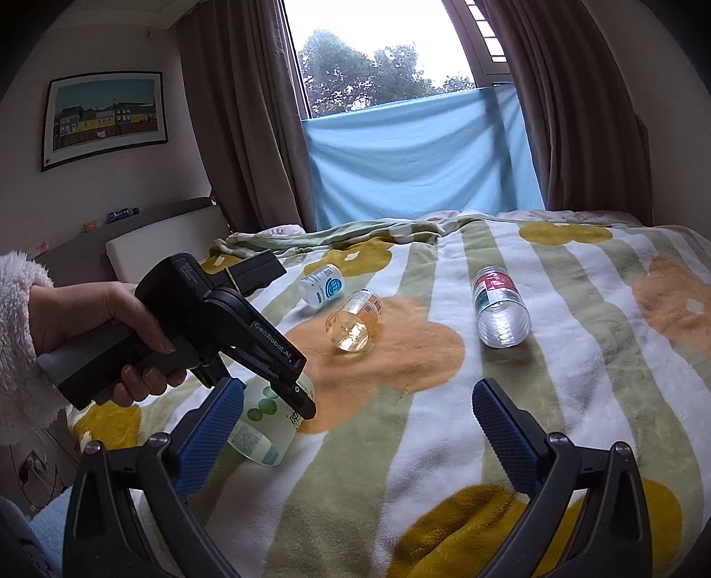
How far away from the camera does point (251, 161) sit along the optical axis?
3.617 feet

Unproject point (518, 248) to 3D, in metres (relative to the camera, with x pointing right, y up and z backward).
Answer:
(0.335, 0.111, -0.474)

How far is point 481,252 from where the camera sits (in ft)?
1.711

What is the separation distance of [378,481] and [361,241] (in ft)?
2.356

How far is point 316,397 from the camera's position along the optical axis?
29.2 cm

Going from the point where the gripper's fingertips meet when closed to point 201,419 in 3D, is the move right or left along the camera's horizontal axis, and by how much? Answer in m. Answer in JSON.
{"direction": "left", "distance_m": 0.054}

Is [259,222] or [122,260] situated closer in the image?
[122,260]

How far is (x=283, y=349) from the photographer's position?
0.192 m

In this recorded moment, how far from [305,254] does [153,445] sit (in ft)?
2.744

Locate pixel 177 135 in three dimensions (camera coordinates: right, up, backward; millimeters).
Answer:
(-996, 945, -1077)

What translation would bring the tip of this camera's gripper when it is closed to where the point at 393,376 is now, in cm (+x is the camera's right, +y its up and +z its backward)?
(4.3, -4.3, -16.2)

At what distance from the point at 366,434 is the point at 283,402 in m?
0.079

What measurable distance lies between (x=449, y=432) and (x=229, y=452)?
0.688ft

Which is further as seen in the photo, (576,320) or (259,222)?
(259,222)

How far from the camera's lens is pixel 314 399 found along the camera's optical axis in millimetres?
289

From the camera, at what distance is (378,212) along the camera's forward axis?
1.270m

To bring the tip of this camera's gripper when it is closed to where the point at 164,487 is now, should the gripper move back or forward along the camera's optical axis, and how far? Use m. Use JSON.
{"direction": "back", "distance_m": 0.084}

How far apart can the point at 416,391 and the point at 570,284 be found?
1.052 feet

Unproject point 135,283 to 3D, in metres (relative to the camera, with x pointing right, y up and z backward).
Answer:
(-0.856, 0.078, -0.815)

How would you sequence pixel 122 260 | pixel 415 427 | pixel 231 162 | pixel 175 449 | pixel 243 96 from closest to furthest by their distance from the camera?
1. pixel 175 449
2. pixel 415 427
3. pixel 122 260
4. pixel 243 96
5. pixel 231 162

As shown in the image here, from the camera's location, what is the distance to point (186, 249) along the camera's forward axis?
42.13 inches

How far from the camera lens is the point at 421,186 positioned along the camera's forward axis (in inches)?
45.35

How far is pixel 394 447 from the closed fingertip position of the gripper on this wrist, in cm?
11.3

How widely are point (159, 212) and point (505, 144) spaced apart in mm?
1638

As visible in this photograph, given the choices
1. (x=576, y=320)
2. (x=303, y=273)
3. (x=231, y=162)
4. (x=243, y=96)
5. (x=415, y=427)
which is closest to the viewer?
(x=415, y=427)

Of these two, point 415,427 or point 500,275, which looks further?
point 500,275

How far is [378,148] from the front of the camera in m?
1.133
